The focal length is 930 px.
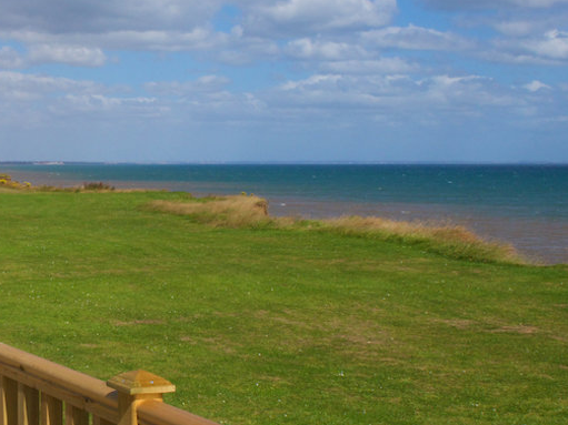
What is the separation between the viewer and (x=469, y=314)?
44.8 feet

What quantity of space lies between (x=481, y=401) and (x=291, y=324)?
400cm

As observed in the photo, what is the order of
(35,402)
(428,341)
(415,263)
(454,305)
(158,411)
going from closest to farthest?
1. (158,411)
2. (35,402)
3. (428,341)
4. (454,305)
5. (415,263)

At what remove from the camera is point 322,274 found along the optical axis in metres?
17.6

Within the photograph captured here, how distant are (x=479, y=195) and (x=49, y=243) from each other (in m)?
64.2

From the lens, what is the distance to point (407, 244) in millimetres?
23803

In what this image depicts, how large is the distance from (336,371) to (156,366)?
185 centimetres

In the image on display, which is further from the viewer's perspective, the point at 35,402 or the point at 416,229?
the point at 416,229

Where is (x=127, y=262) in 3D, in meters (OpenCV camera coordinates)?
(-3.19, 1.02, 18.65)

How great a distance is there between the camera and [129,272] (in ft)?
56.0

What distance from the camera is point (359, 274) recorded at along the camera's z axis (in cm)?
1784

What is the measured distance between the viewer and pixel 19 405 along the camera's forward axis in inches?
97.1

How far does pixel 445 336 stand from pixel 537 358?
1415mm

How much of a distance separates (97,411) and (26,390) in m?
0.39

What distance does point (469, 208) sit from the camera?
201 feet

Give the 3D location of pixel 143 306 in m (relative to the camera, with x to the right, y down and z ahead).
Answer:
(-2.04, 1.38, 13.37)

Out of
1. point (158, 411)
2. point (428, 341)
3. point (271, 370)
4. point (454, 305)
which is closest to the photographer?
point (158, 411)

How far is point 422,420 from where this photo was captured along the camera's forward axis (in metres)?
8.01

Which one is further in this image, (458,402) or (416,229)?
(416,229)

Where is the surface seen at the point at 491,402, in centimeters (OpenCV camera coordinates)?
(181, 170, 874)

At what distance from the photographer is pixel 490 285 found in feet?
54.9

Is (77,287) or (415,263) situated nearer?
(77,287)

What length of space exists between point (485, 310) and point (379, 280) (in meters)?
3.25
